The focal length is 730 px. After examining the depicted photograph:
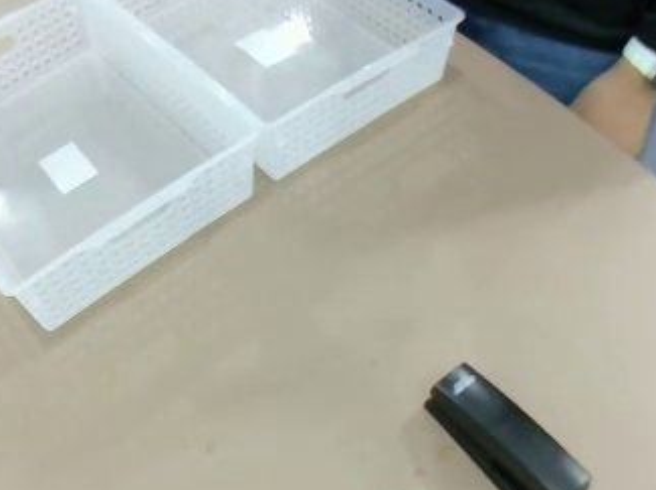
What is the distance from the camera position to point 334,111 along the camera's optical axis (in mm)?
559

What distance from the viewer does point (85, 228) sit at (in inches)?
21.81

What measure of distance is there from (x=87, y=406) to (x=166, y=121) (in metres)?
0.265

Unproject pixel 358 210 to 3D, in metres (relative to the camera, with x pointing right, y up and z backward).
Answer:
(0.024, 0.027, -0.564)

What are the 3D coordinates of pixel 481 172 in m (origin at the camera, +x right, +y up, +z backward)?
(0.125, 0.061, -0.588)

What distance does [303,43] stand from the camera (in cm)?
67.9

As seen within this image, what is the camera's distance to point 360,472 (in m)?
0.443

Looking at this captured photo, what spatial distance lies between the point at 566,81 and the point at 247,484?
1.768 ft

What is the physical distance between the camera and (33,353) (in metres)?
0.492

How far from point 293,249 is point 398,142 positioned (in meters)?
0.139

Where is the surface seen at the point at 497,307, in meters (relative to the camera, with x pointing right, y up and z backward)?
(0.122, -0.043, -0.515)

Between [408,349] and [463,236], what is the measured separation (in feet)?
0.352

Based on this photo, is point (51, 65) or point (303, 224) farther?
point (51, 65)

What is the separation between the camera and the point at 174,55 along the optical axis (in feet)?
1.843

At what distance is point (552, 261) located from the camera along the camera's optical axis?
0.538 metres

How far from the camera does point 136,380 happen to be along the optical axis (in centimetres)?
48.1

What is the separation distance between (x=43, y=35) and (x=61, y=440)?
0.393 m

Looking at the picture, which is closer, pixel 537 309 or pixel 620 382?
pixel 620 382

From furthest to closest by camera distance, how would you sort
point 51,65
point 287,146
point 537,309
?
point 51,65 > point 287,146 > point 537,309

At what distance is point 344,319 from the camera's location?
509 millimetres

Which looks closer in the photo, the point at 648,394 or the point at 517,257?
the point at 648,394

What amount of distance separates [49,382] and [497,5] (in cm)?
55.1

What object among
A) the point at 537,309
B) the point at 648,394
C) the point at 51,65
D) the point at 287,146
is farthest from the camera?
the point at 51,65
